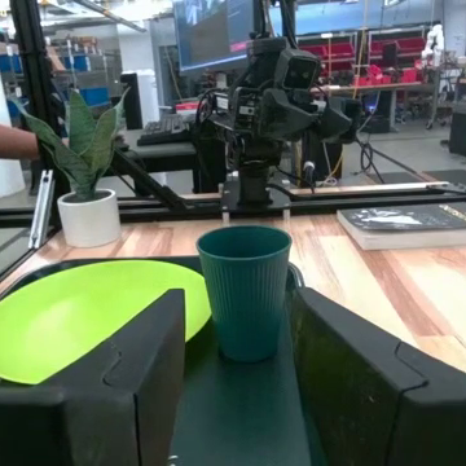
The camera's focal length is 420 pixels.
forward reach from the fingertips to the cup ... 206 mm
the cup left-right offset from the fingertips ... 24 mm right
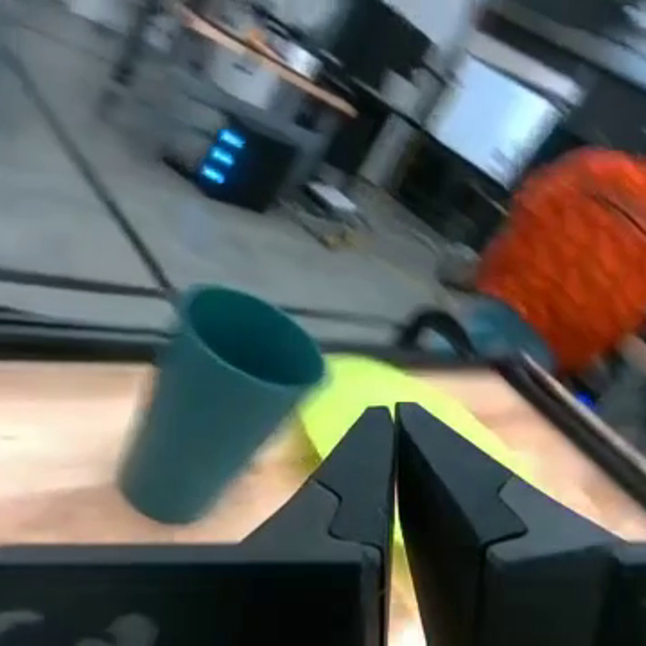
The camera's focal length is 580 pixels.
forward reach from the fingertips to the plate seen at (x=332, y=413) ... 304 mm
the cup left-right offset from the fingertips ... 64 mm left
